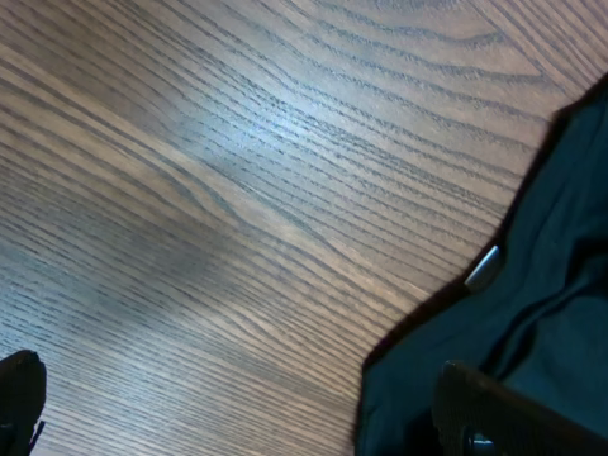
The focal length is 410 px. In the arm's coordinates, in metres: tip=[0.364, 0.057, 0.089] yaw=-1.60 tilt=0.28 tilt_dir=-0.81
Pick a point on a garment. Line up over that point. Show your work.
Garment: at (549, 329)
Spot straight below the gripper: (198, 248)
Gap right in the picture ≈ 0.205 m
Gap up in the picture ≈ -0.061 m
Picture right, in the arm's axes = (cos(yaw), sin(yaw)) = (cos(-1.60), sin(-1.60)) = (-0.029, -1.000)
Picture up, in the arm's axes = (-sin(yaw), cos(yaw)) = (1.000, -0.029)
Move = gap right × picture right + gap up × picture up = 0.205 × (-0.029, -1.000) + (-0.061) × (1.000, -0.029) = (-0.067, -0.203) m
Target = tip + move = (0.364, 0.057) + (-0.067, -0.203) = (0.297, -0.146) m
Distance to move = √((-0.067)² + (-0.203)²) = 0.214 m
Already lined up (within 0.02 m)? 0.214 ≥ 0.02, so no
